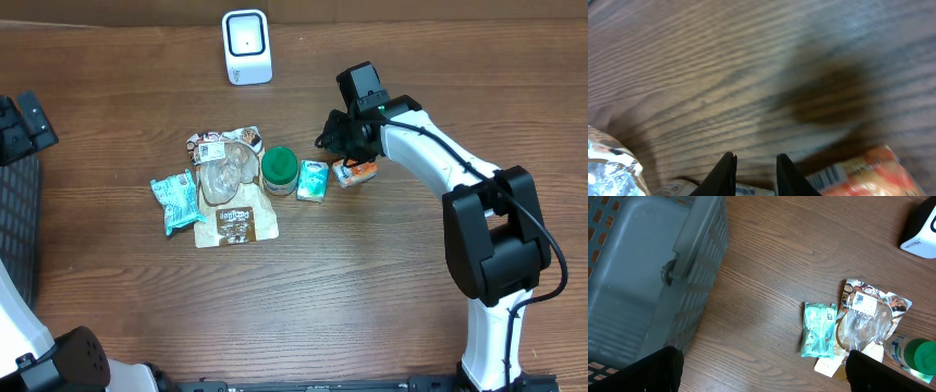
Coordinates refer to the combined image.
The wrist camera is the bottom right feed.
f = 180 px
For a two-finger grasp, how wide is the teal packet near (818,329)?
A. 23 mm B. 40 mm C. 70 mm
C. 70 mm
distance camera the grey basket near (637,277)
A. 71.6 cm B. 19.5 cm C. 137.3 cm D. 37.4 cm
D. 37.4 cm
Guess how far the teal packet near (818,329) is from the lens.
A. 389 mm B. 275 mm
A. 389 mm
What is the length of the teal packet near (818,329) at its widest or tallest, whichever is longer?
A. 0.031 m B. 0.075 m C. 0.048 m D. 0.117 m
D. 0.117 m
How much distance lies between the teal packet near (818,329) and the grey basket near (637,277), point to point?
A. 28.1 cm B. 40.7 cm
B. 40.7 cm
